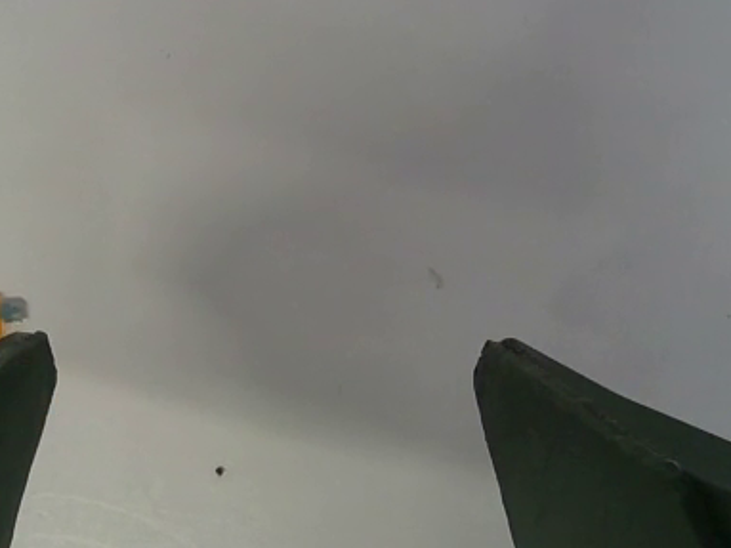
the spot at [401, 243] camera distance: 18.3 cm
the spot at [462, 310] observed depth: 18.3 cm
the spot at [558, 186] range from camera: 18.4 cm
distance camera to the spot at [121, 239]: 18.1 cm
